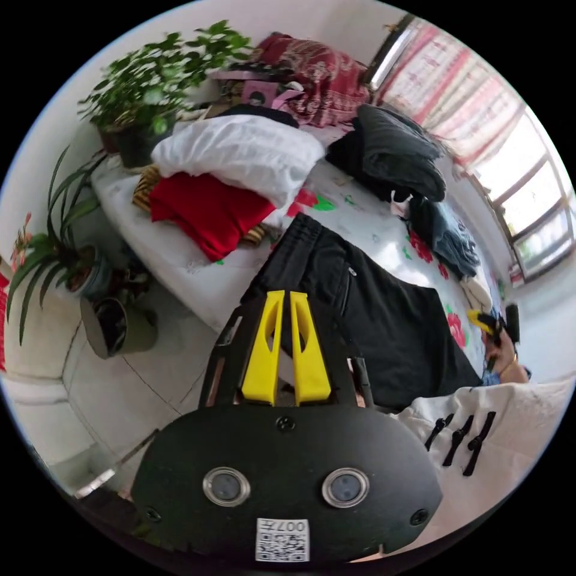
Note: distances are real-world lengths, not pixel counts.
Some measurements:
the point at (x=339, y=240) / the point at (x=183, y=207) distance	12.6 inches
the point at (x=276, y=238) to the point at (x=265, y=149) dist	7.5 inches
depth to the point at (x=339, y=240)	13.3 inches
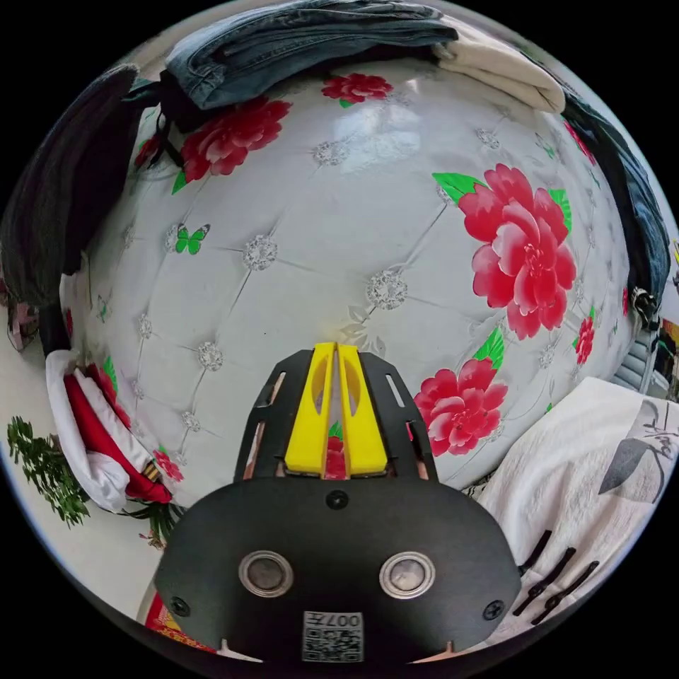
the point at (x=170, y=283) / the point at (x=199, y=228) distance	3.1 inches
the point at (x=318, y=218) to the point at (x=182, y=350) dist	9.1 inches
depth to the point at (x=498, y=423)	8.6 inches
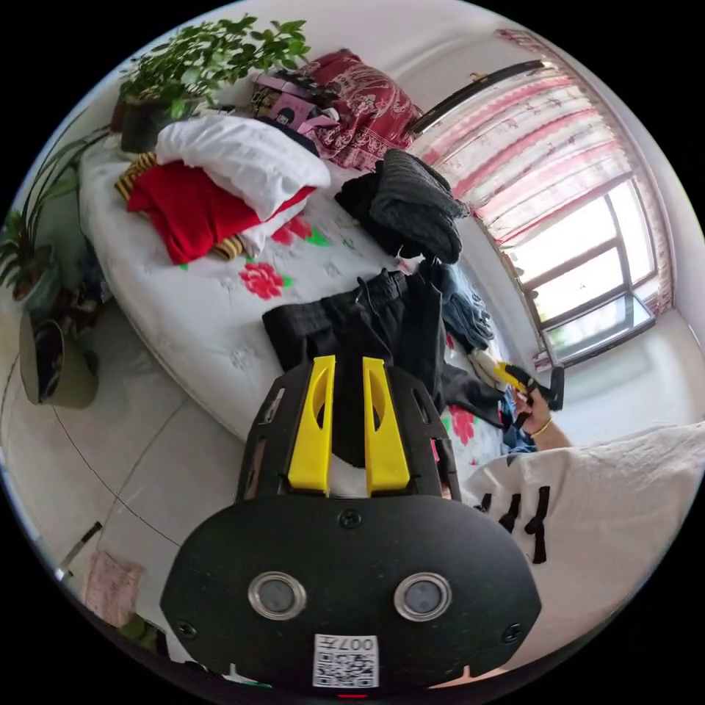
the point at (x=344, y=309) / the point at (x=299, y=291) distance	4.0 inches
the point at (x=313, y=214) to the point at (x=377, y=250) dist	10.3 inches
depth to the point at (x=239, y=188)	8.1 inches
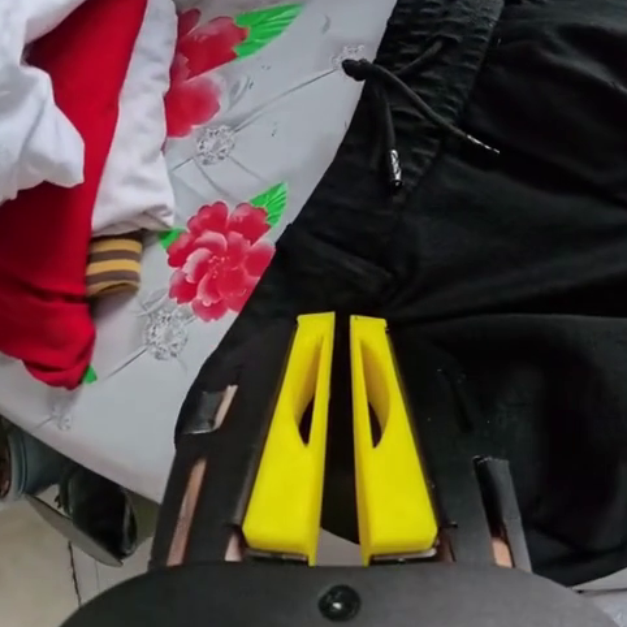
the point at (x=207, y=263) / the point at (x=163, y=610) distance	9.1 inches
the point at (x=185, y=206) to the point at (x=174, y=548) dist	10.0 inches
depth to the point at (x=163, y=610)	1.7 inches
